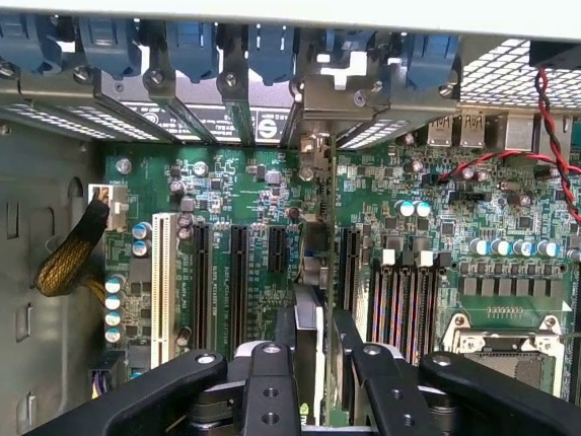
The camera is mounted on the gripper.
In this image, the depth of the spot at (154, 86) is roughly 11.0 cm.
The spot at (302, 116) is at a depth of 12.2 cm.
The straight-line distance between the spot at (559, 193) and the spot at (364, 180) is 11.5 cm.
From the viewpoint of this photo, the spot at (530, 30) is 7.4 cm away.
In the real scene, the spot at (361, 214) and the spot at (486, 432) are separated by 14.5 cm, point to point.
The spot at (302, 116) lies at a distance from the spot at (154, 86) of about 4.4 cm.
